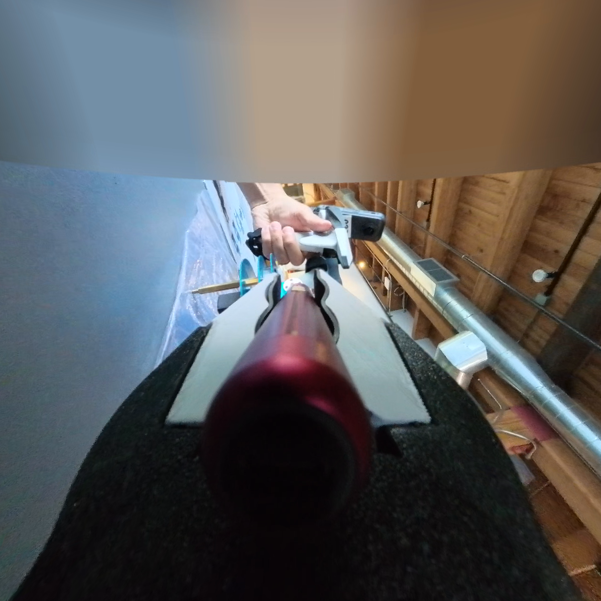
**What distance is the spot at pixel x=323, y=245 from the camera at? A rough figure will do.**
0.3 metres.

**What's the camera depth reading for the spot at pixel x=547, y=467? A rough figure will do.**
2.3 metres.

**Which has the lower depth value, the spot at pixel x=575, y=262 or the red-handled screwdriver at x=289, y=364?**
The red-handled screwdriver at x=289, y=364.

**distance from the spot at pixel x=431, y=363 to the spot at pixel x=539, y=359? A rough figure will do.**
3.3 metres.

